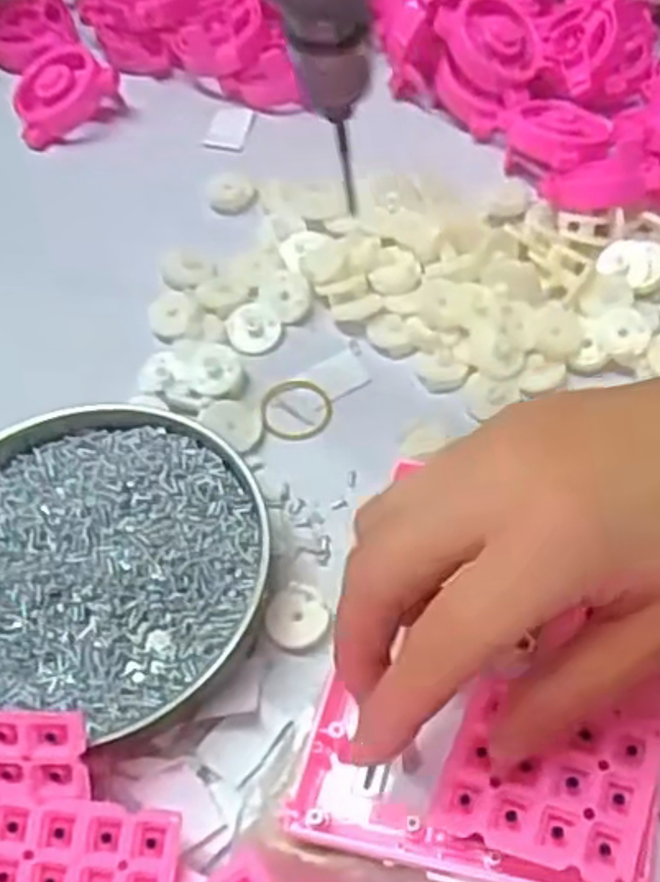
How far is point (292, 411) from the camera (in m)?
0.396
